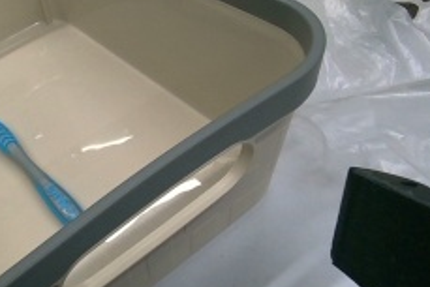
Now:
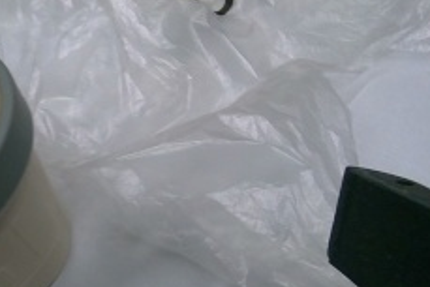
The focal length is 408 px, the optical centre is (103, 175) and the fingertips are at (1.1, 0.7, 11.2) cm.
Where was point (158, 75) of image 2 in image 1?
[362, 56]
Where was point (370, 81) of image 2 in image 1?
out of view
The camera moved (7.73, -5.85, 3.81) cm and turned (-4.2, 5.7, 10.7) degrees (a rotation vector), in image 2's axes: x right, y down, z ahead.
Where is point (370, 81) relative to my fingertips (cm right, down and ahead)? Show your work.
Same point in image 1: out of view, so can't triangulate
Depth ~ 19.0 cm
Right of the camera ~ 12.6 cm
Down from the camera ~ -4.4 cm
From the fingertips = (right, down, depth) - fingertips = (12.6, -4.4, 19.0) - (1.1, 0.7, 11.2) = (11.5, -5.1, 7.8) cm
Is that point where the fingertips would close? no
